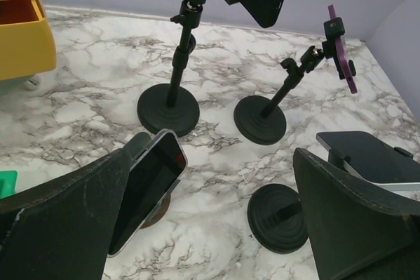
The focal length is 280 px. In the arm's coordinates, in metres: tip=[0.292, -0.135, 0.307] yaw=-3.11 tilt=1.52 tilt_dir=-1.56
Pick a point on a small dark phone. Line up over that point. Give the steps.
Small dark phone: pixel (148, 190)
Going straight down, the gripper lands at: (147, 255)
Offset right in the picture ≈ -0.018 m
Offset up in the picture ≈ 0.057 m
Picture right, in the arm's axes = (cos(yaw), sin(yaw)) = (cos(-3.11), sin(-3.11)) = (-1.000, -0.032)
Picture up, in the arm's axes = (-sin(yaw), cos(yaw)) = (0.032, -1.000)
Move = offset right × picture right + offset up × picture up = -0.018 × (-1.000, -0.032) + 0.057 × (0.032, -1.000) = (0.020, -0.056) m
Goal = tip + move = (0.292, -0.135) + (0.020, -0.056) = (0.312, -0.191) m
Distance to move = √(0.020² + (-0.056)²) = 0.059 m
Already lined up (within 0.02 m)? 0.059 ≥ 0.02, so no
